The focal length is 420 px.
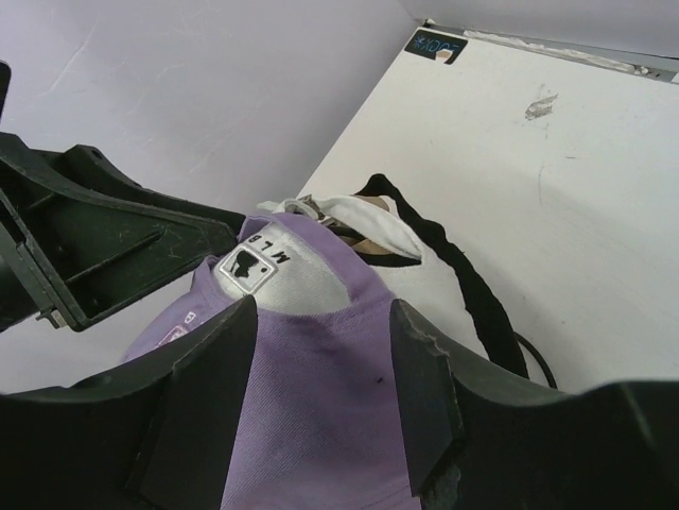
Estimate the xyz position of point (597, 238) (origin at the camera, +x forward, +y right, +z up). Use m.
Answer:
(0.323, 0.202, 0.018)

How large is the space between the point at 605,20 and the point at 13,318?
1.646ft

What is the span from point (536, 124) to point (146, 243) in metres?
0.364

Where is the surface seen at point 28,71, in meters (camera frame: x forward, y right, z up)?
(0.469, -0.356, 0.216)

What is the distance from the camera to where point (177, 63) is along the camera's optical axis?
1.723 ft

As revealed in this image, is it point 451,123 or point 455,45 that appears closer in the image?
point 451,123

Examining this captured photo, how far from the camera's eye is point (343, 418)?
0.155m

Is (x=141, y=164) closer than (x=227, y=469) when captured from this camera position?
No

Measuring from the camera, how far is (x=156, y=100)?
1.768ft

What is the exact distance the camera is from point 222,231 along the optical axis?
212 millimetres

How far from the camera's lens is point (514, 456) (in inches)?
2.04

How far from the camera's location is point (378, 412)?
0.155m

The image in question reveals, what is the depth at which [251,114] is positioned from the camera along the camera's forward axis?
60.0 cm

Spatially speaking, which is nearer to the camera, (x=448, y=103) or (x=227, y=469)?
(x=227, y=469)

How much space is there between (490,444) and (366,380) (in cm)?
10.9

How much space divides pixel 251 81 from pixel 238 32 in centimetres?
6.2

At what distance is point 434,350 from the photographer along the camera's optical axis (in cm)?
9.4

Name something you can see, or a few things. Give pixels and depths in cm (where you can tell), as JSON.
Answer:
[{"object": "lavender crown", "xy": [318, 425], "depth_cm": 15.2}, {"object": "black strap", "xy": [480, 301]}]
